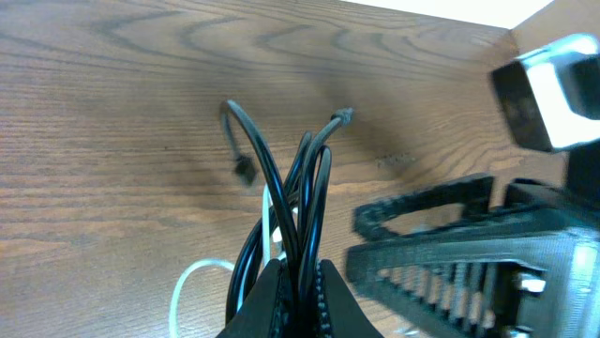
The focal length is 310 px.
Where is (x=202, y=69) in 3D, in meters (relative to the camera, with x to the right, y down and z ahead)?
(-0.131, -0.132, 0.401)

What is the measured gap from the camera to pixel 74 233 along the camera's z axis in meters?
0.30

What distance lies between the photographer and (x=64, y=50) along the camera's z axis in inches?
13.33

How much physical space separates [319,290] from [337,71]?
46.2 centimetres

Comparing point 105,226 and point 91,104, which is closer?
point 105,226

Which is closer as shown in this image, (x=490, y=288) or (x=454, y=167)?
(x=490, y=288)

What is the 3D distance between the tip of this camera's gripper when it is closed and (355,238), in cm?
34.2

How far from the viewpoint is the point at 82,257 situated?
294 millimetres

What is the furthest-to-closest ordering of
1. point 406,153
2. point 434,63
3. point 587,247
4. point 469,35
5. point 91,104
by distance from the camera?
point 469,35
point 434,63
point 406,153
point 91,104
point 587,247

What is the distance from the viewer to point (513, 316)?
0.343 ft

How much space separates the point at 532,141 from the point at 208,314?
325mm

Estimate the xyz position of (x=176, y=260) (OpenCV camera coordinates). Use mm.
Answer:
(-135, 98, 326)

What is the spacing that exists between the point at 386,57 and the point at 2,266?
58.6 centimetres

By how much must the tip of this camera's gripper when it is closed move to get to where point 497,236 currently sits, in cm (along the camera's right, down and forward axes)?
(6.5, -1.2, 0.4)

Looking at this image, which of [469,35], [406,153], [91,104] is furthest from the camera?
[469,35]

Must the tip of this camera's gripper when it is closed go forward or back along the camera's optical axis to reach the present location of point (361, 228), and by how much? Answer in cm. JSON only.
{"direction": "forward", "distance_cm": 8.2}

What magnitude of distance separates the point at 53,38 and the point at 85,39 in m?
0.03

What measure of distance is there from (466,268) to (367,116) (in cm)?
40.4

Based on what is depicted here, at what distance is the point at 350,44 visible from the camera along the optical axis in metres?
0.53

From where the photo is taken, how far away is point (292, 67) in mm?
461

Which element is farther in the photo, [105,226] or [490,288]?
[105,226]

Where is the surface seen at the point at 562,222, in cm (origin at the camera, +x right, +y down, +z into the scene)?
(8.1, 1.6, 9.3)

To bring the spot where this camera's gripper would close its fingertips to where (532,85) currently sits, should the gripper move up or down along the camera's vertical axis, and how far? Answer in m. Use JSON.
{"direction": "up", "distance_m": 0.065}

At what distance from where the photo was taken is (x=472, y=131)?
1.950 feet

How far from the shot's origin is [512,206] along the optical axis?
0.13 metres

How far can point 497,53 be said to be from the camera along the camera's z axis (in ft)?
2.37

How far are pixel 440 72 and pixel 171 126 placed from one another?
517 mm
